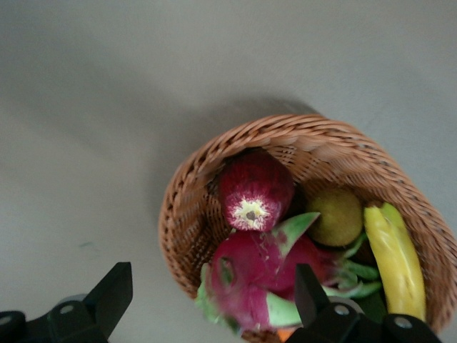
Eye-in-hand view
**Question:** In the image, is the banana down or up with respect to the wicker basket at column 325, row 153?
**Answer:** down

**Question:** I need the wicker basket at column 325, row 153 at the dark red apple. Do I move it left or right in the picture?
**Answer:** left

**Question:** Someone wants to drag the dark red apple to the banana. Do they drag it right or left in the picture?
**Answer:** right

